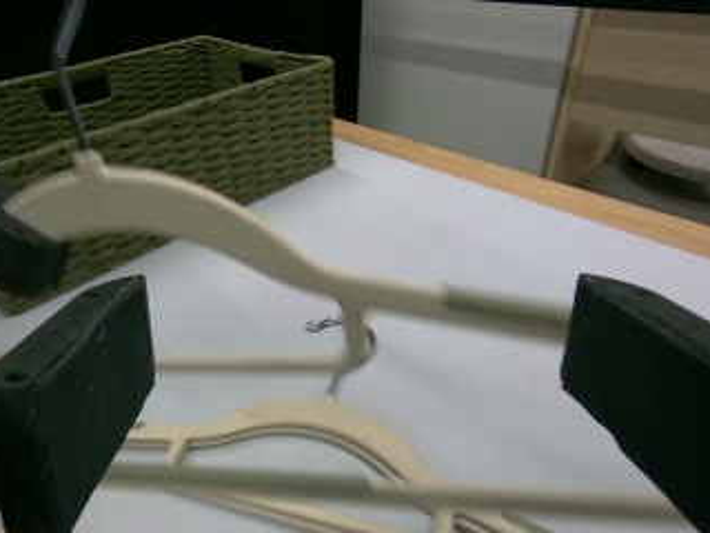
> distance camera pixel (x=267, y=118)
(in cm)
47.7 centimeters
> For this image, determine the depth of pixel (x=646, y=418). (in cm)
8.2 centimeters
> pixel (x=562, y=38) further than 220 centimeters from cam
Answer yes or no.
no
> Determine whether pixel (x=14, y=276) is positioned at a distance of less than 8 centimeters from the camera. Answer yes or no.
no
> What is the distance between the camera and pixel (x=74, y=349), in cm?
6.4 centimeters
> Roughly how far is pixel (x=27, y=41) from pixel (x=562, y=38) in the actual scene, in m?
1.287 meters
